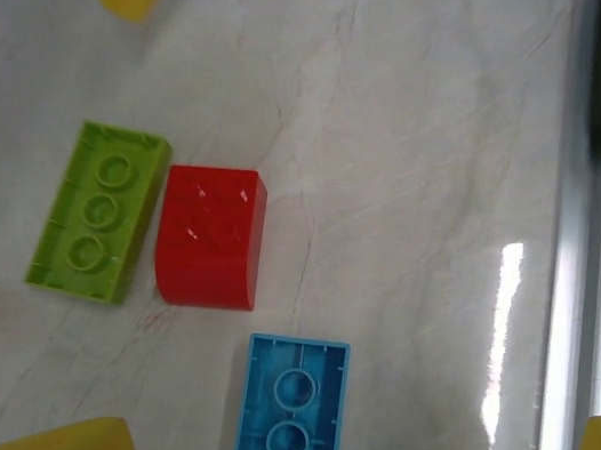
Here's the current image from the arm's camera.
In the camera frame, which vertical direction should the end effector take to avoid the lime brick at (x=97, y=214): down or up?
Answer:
Down.
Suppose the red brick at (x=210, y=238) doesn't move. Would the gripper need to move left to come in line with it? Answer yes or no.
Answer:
Yes.
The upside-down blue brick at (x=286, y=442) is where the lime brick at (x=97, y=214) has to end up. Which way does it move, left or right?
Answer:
Right.
